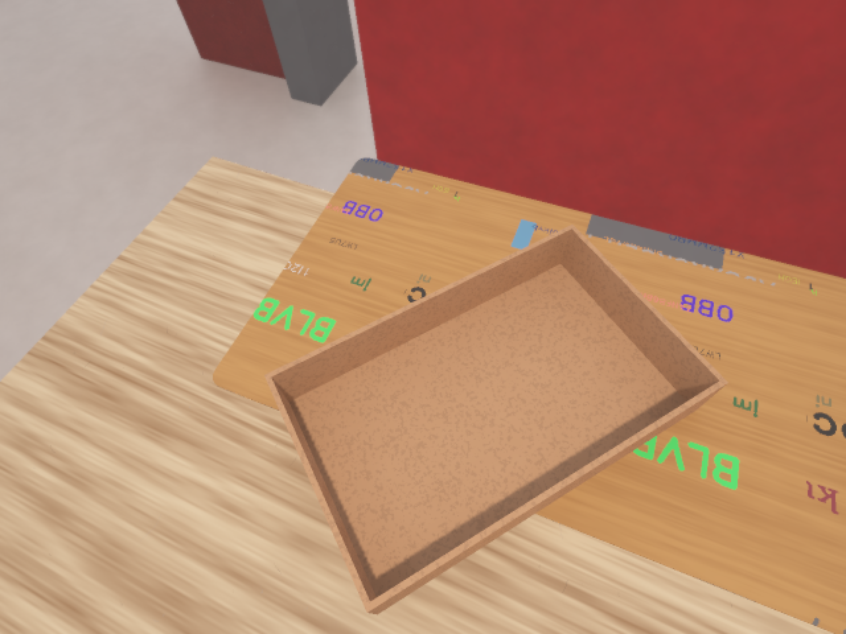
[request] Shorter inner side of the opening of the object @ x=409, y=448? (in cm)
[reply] approx. 15.7 cm
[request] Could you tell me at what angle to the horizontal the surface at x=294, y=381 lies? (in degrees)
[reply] approx. 90 degrees
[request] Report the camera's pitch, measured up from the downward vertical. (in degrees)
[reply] approx. 32 degrees
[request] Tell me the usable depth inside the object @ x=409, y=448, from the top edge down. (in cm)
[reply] approx. 4.6 cm
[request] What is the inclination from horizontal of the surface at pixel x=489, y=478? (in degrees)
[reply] approx. 0 degrees
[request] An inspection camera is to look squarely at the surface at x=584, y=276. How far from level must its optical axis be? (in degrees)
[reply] approx. 0 degrees
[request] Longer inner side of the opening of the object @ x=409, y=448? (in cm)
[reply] approx. 26.1 cm
